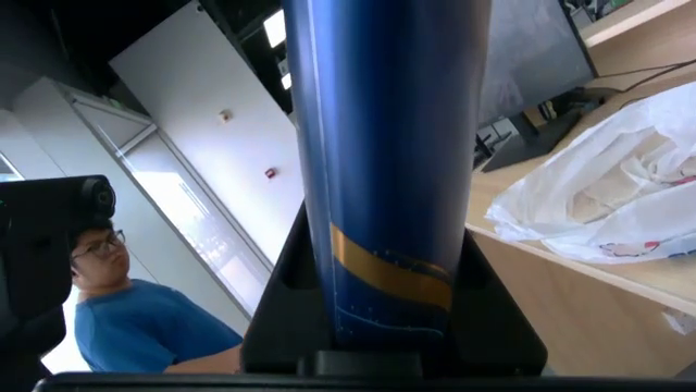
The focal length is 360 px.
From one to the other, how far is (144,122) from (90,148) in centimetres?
90.4

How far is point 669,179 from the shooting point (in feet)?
1.498

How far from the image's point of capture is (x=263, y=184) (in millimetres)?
3427

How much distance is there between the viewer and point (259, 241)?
11.458 feet

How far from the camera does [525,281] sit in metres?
1.161

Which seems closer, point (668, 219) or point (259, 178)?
point (668, 219)

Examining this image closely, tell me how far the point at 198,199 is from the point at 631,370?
3.152m

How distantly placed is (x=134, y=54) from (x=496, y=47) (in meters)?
3.412

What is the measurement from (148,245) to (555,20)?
256.7 cm

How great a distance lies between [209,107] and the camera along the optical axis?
3.305m

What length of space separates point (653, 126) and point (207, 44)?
11.470ft

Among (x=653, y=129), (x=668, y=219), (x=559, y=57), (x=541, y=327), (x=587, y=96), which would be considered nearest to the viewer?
(x=668, y=219)

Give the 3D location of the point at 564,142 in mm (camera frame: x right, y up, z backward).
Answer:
(511, 130, -829)

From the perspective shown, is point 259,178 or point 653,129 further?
point 259,178

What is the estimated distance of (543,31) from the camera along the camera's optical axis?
0.751 meters

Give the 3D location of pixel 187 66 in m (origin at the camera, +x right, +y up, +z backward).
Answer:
(-1.466, 1.200, -3.247)

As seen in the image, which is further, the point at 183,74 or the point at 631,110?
the point at 183,74

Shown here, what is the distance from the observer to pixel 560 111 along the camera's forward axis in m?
0.972

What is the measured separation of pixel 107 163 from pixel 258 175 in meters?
1.321

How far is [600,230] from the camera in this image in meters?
0.384

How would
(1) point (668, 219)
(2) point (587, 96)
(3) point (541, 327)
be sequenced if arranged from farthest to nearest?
(3) point (541, 327), (2) point (587, 96), (1) point (668, 219)

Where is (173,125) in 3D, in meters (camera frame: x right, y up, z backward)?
(-1.623, 0.670, -3.308)

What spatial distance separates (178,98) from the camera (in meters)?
3.279
